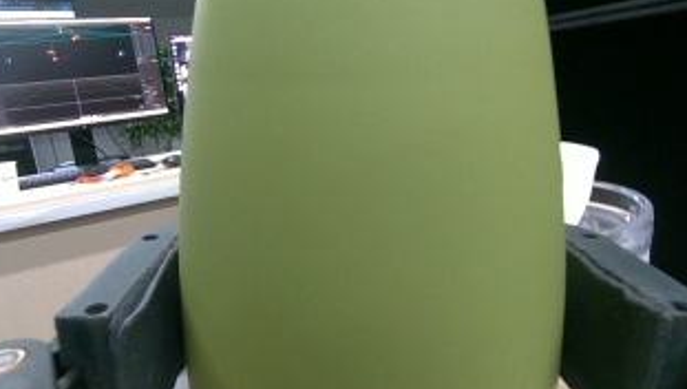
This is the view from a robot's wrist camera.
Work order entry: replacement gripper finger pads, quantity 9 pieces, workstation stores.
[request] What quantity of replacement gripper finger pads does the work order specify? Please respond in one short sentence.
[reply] The work order specifies 9 pieces.
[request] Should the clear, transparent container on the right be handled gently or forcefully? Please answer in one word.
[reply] Gently
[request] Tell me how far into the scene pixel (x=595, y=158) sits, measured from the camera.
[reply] 236 mm
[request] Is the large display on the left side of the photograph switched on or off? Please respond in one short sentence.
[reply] The display is switched on.
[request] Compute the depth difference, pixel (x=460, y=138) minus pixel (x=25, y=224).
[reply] -1130 mm
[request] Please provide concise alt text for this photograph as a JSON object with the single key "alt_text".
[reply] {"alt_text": "A smooth green object between two dark gripper fingers, with a desk and computer screen in the background."}
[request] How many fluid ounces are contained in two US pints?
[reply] 32 US fluid ounces
